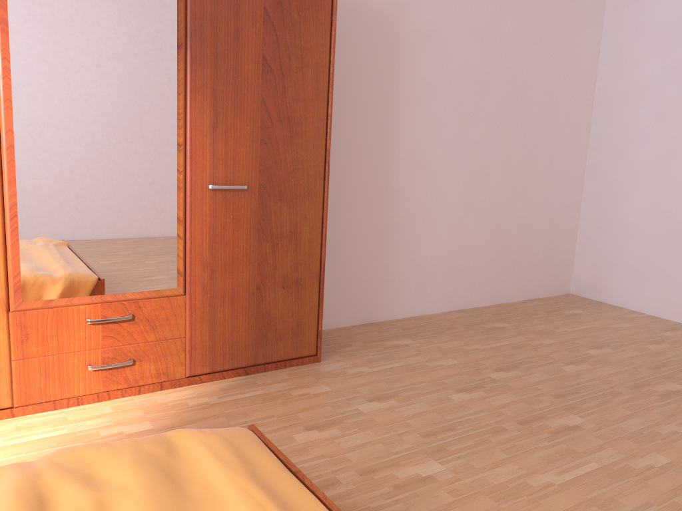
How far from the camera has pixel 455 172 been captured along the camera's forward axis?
13.0 feet

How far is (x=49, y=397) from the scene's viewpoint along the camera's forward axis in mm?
2373

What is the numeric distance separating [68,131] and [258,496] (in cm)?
160

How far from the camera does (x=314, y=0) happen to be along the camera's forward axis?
268 centimetres

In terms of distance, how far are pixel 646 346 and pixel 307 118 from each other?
8.16 ft

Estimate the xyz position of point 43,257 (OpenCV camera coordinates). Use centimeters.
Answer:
(-114, 1, 226)

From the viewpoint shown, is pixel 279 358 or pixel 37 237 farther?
pixel 279 358

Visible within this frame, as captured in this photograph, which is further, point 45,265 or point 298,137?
point 298,137

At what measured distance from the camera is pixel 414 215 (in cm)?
384

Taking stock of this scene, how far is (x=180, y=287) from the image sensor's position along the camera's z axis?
8.47 feet

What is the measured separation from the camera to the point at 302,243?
113 inches

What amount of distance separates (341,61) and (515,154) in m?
1.60

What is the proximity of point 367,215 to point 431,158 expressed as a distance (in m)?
0.60

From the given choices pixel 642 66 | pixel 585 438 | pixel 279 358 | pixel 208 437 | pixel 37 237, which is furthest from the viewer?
pixel 642 66

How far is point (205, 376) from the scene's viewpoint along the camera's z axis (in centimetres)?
272

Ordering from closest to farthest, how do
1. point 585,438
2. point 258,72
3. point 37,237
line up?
point 37,237 < point 585,438 < point 258,72

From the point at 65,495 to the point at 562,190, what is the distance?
13.8 ft

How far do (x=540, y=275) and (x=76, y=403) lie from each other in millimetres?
3498

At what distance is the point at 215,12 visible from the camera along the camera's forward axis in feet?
8.04

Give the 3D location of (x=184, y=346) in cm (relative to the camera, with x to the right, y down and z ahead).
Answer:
(-70, 41, 265)

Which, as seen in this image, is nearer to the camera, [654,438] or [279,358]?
[654,438]

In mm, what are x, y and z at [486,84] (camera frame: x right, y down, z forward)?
(981, -1151, 3980)

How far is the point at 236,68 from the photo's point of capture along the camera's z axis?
2543 mm
